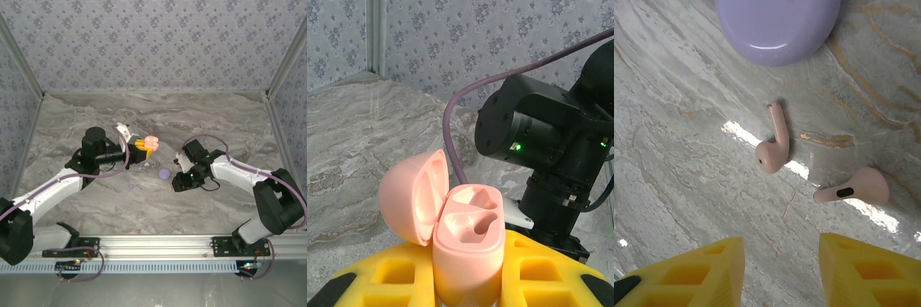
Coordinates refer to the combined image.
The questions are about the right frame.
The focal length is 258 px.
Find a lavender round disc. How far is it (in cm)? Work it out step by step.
Pixel: (777, 20)
Edges: (722, 28), (832, 28)
Size in the image = 832 − 722 = 110 px
Physical size ≈ 4.2 cm
Depth = focal length × physical size / size in the image = 258 × 4.2 / 110 = 9.9 cm
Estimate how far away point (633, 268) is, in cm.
21.4
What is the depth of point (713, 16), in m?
0.122
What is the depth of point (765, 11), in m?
0.090
